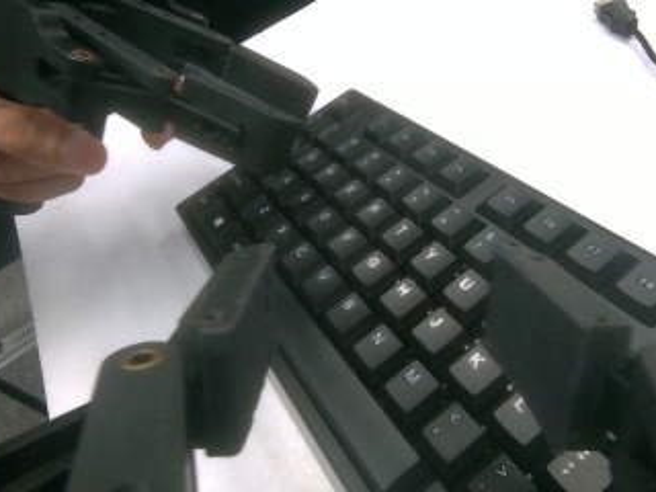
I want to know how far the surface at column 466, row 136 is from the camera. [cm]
It's about 24.5 centimeters away.

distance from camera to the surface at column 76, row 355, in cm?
The surface at column 76, row 355 sits about 22.3 centimeters away.

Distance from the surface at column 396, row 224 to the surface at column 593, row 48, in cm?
It comes to 18.8 centimeters.

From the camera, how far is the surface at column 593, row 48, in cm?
It's 26.3 centimeters away.

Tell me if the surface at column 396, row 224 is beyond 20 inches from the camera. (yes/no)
no

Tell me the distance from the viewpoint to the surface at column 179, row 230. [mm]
262 millimeters, roughly.

